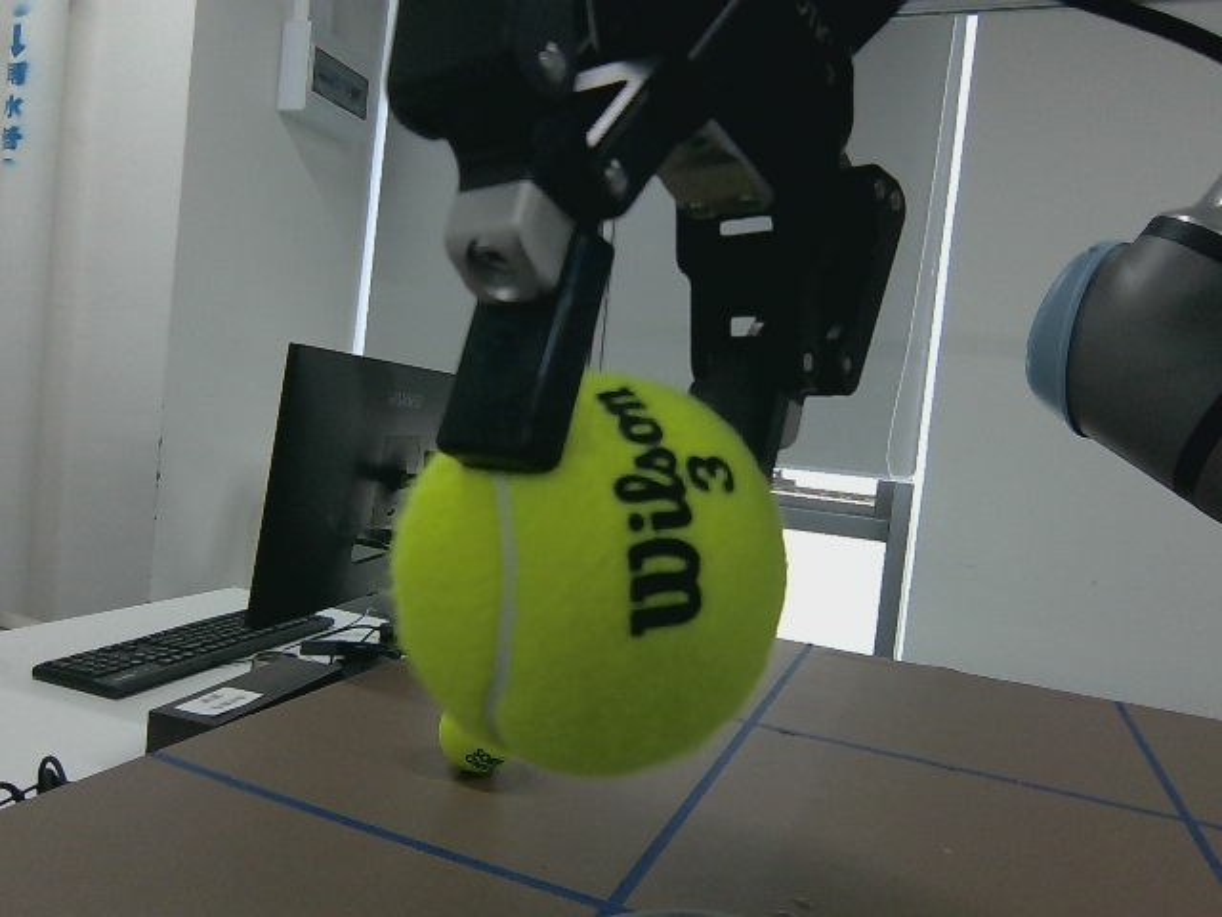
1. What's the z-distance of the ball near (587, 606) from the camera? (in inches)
around 5.5 in
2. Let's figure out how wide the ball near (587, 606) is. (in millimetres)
around 69 mm
